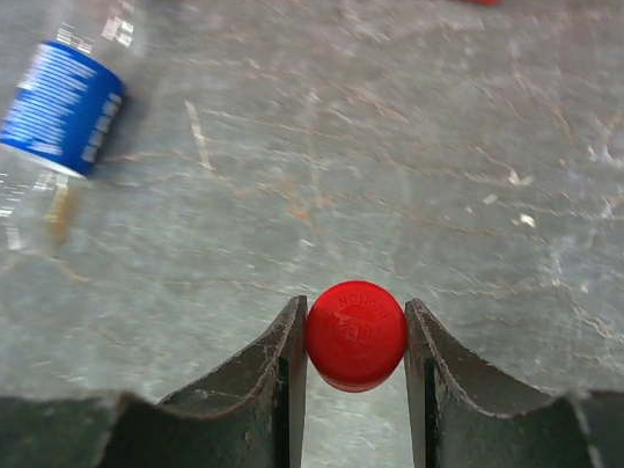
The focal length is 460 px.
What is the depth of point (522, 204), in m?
0.248
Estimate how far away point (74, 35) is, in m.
0.318
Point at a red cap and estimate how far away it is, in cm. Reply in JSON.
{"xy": [355, 338], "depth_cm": 13.2}
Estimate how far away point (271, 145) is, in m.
0.304
